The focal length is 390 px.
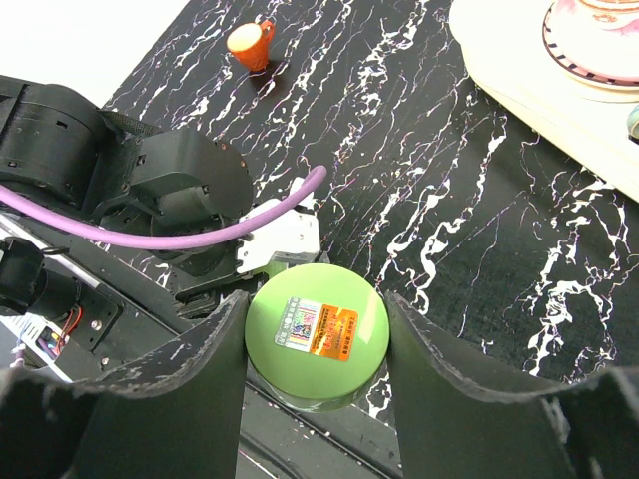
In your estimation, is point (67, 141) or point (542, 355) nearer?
point (67, 141)

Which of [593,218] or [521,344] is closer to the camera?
[521,344]

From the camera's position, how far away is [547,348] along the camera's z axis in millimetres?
377

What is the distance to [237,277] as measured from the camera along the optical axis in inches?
13.76

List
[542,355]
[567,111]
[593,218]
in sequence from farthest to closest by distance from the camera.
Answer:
[567,111] > [593,218] > [542,355]

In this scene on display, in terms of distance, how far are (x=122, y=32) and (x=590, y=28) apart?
809mm

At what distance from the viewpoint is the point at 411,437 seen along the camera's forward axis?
4.13 inches

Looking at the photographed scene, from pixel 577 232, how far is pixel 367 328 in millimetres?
386

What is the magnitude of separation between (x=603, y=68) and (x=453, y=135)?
0.594 ft

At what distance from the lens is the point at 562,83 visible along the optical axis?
1.560ft

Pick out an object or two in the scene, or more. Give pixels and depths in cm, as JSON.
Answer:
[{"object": "green bottle lid", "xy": [318, 330], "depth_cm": 12.8}]

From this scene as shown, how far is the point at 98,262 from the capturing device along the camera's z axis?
597mm

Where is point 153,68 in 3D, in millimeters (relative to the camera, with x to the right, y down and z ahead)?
(-338, -349, 770)

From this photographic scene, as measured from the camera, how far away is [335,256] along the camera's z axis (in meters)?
0.484

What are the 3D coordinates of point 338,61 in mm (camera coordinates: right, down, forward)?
(25, -293, 625)

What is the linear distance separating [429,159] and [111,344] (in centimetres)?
49.0

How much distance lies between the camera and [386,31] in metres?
0.623

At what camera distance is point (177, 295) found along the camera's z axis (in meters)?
0.365
